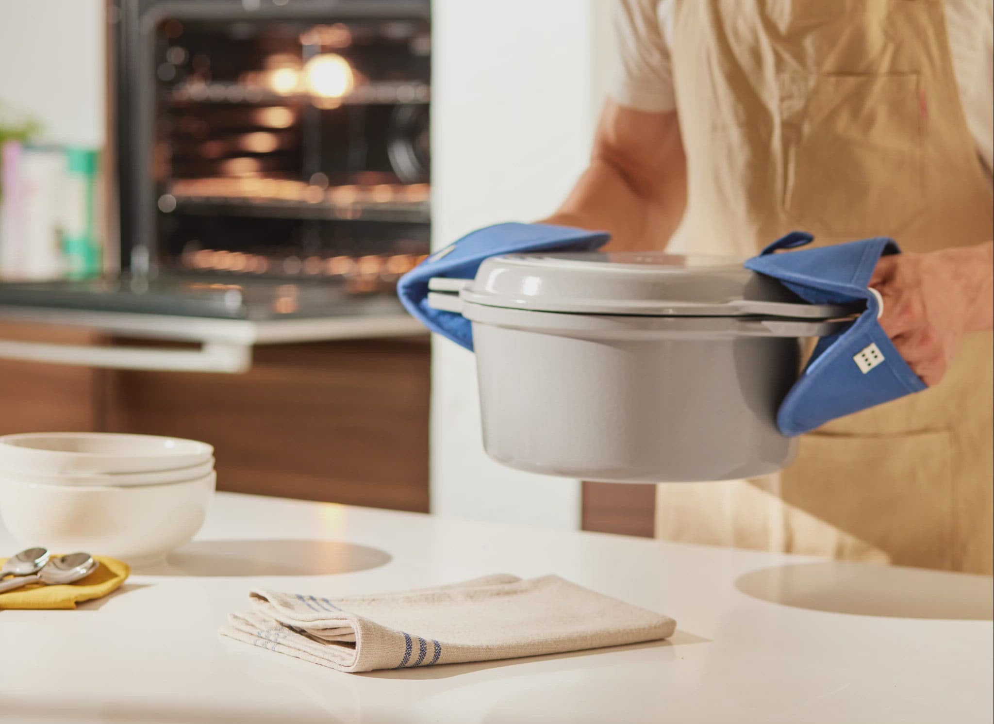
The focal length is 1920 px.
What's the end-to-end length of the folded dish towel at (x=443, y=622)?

About 0.3 m, I think.

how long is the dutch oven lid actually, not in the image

0.3 m, roughly.

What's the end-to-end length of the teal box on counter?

Roughly 0.2 m.

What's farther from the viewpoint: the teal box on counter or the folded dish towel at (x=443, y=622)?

The teal box on counter.

